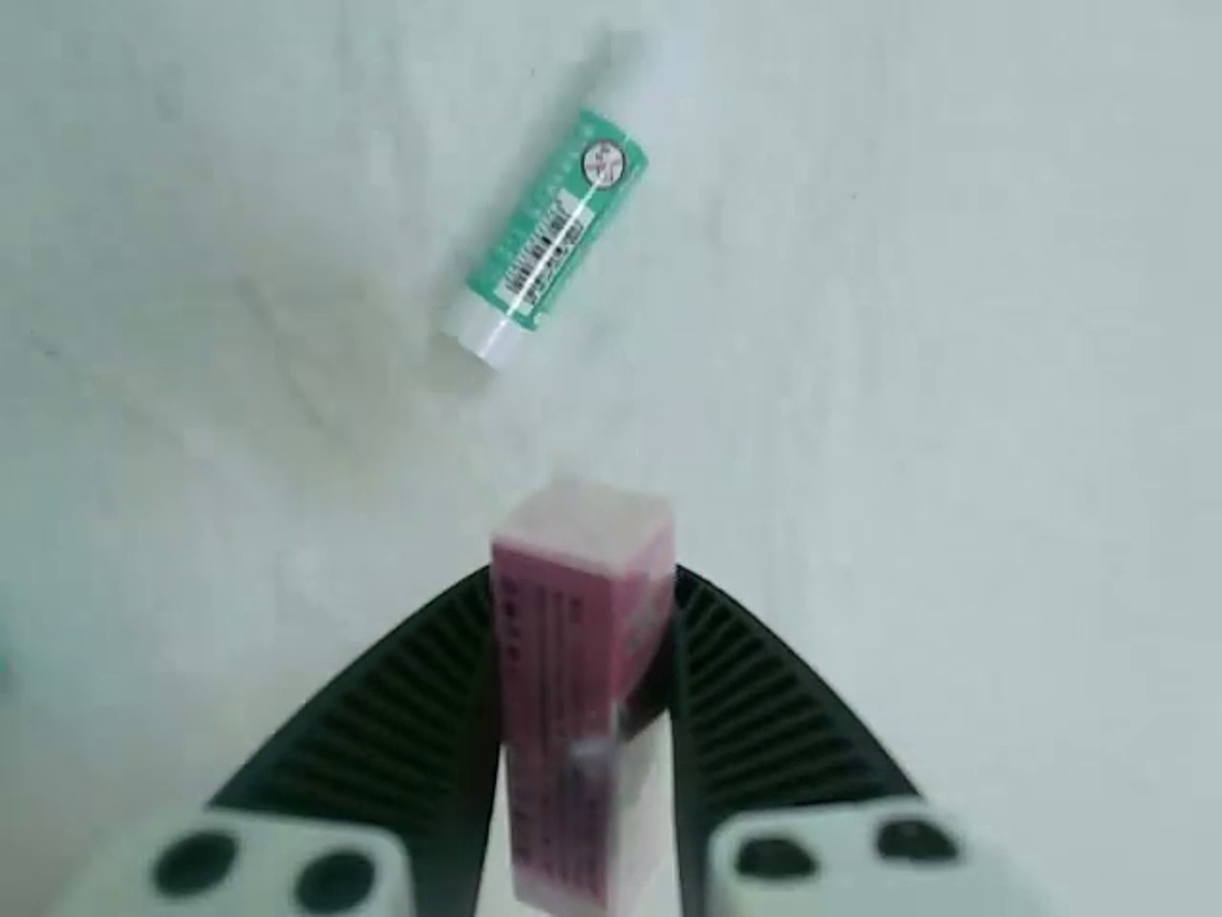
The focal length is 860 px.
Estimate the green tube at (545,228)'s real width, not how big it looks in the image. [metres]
Something like 0.020 metres.
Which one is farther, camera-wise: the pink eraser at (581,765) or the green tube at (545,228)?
The green tube is further away.
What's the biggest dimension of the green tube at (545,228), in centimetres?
Probably 7.9 centimetres.
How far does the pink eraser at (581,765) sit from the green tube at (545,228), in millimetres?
My estimate is 131 millimetres.
